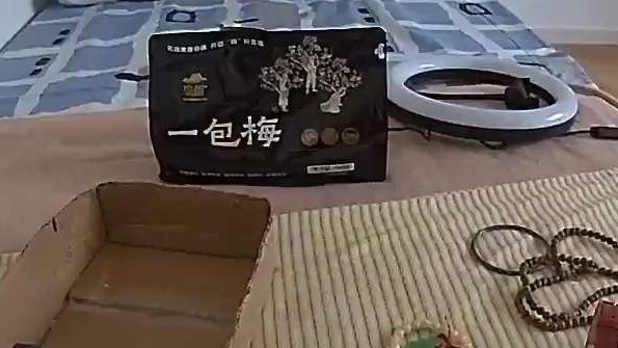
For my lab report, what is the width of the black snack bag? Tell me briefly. I'd estimate 151 mm.
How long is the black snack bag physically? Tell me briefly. Somewhere around 233 mm.
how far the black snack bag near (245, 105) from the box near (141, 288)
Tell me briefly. approx 217 mm
